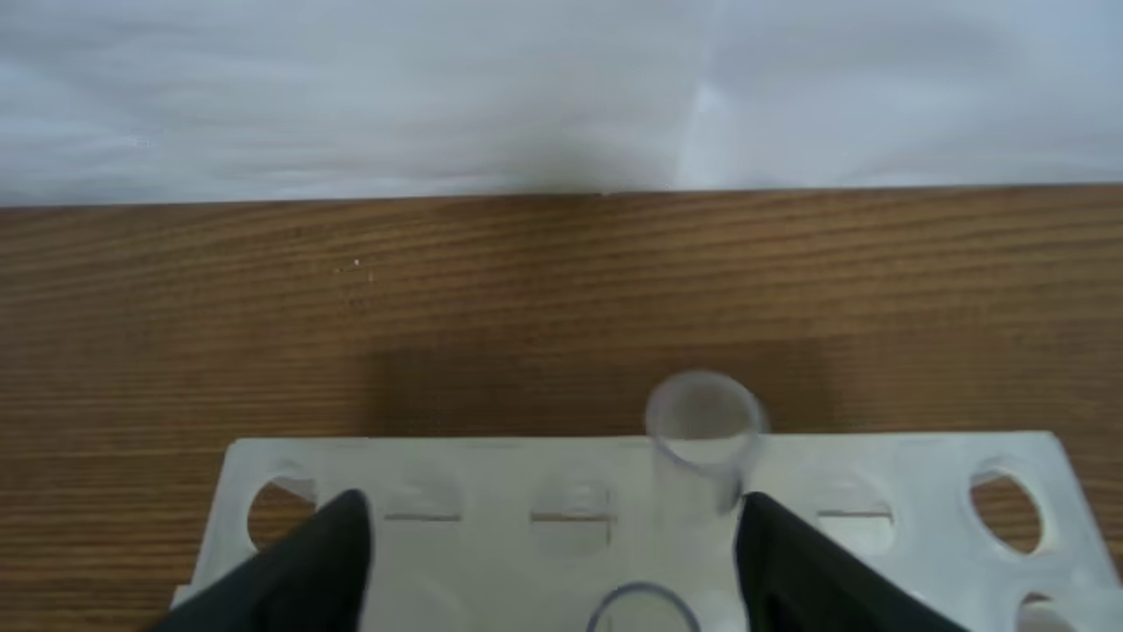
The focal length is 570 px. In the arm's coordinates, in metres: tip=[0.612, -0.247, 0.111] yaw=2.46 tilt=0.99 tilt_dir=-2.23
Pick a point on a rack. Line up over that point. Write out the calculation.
Rack: pixel (458, 509)
Going straight down, the gripper lands at: (554, 541)
Gap right in the picture ≈ -0.019 m
Gap up in the picture ≈ 0.005 m
Picture right, in the arm's axes = (cos(yaw), sin(yaw)) = (cos(2.46), sin(2.46)) = (-0.777, 0.630)
Picture up, in the arm's axes = (-sin(yaw), cos(yaw)) = (-0.630, -0.777)
Move = gap right × picture right + gap up × picture up = -0.019 × (-0.777, 0.630) + 0.005 × (-0.630, -0.777) = (0.012, -0.016) m
Target = tip + move = (0.612, -0.247) + (0.012, -0.016) = (0.624, -0.263) m
Length of the move = √(0.012² + (-0.016)²) = 0.02000 m
Lined up already (within 0.02 m)? 0.02000 ≥ 0.02, so no
